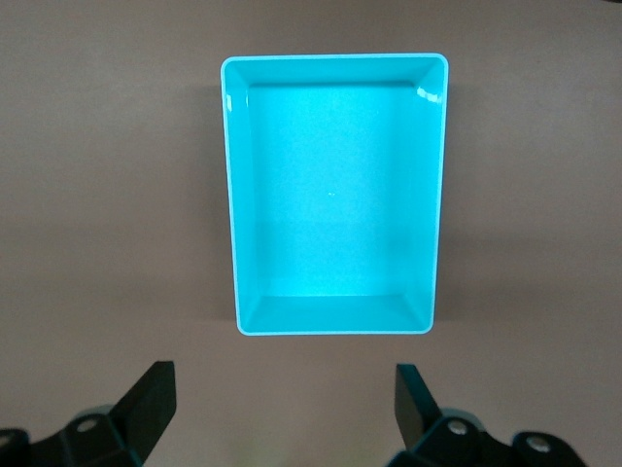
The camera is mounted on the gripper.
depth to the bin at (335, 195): 47.9 cm.
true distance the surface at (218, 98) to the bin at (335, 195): 18.3 cm.
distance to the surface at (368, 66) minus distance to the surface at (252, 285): -7.2 cm.
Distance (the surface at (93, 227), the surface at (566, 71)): 60.4 cm.
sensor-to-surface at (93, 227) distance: 47.9 cm.
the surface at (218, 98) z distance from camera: 44.3 cm.
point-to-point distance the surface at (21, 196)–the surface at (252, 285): 31.4 cm.
